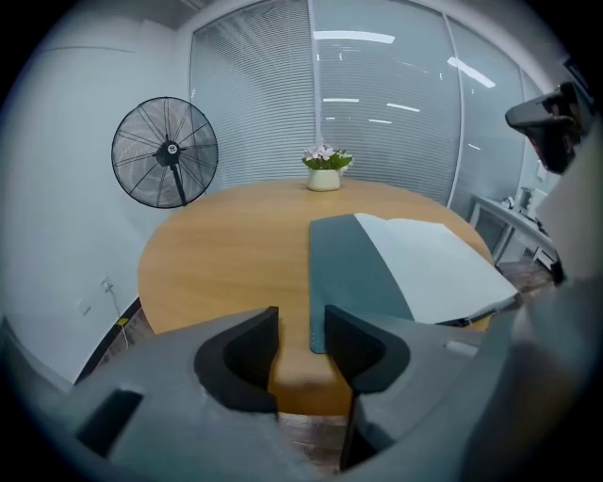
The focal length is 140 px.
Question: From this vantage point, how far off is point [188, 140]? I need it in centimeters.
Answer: approximately 72 cm

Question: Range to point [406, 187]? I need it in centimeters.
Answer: approximately 88 cm

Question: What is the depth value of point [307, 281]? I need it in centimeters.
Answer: approximately 14 cm

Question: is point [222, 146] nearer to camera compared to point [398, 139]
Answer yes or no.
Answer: no

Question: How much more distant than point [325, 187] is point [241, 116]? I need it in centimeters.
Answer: approximately 30 cm

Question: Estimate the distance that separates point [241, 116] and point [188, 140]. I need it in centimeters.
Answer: approximately 41 cm

